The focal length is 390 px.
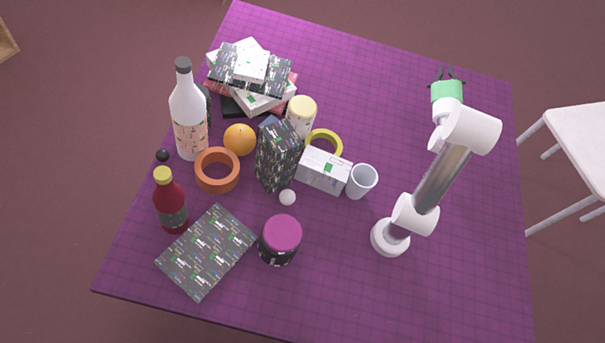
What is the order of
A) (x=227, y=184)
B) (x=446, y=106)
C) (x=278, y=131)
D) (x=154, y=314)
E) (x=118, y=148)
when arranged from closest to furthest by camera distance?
(x=278, y=131) → (x=227, y=184) → (x=446, y=106) → (x=154, y=314) → (x=118, y=148)

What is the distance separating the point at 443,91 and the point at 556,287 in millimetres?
1311

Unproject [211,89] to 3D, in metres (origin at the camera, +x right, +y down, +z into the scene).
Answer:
(-0.246, -0.221, 1.053)

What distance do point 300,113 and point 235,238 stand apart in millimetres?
339

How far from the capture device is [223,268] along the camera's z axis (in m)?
0.836

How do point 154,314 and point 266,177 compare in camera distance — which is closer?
point 266,177

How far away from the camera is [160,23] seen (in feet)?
7.036

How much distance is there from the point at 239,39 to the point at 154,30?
3.796 feet

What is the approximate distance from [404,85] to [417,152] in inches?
9.86

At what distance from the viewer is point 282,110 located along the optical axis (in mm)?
1065

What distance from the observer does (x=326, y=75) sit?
3.910ft

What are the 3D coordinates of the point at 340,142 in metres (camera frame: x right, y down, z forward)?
(0.103, -0.078, 1.047)

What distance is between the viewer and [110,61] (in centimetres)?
196.1

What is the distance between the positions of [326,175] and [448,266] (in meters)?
0.375

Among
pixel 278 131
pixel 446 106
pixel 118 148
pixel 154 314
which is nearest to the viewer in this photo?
pixel 278 131

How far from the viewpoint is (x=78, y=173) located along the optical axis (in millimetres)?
1644

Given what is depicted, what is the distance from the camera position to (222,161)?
0.973 metres

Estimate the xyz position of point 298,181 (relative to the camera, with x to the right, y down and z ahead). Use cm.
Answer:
(-1.0, 2.5, 99.3)

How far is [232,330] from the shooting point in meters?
1.455

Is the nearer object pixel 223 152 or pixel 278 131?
pixel 278 131

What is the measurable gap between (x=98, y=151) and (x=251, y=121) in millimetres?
1002

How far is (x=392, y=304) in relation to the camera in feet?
2.889
